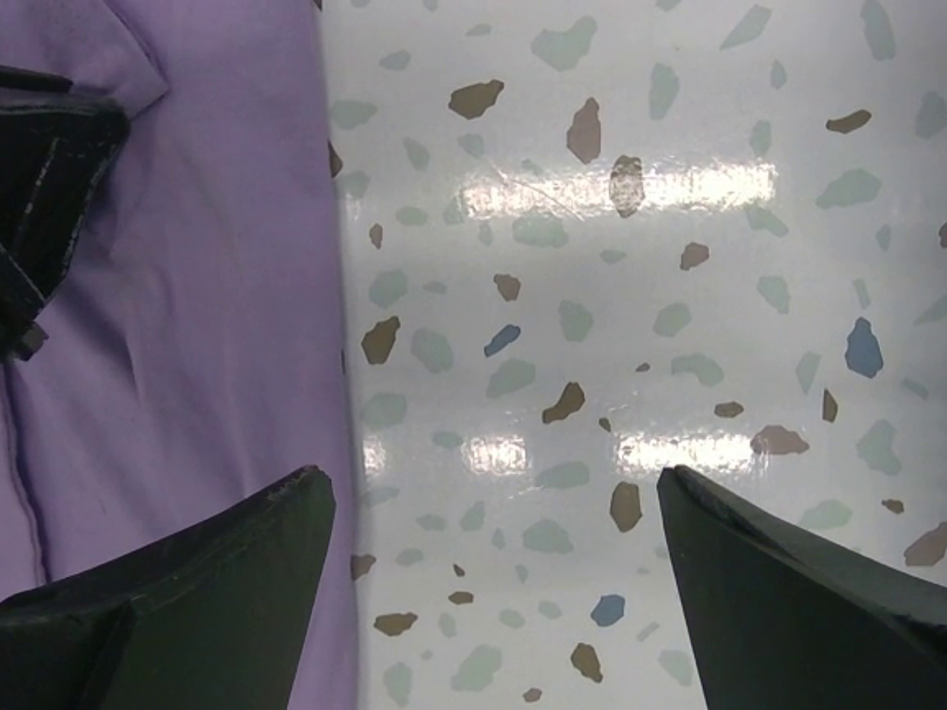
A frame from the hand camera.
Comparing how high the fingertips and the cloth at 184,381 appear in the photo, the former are lower.
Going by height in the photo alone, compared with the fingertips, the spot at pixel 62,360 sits higher.
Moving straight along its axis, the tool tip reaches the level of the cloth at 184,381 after 85 millimetres.
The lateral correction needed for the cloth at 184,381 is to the left.
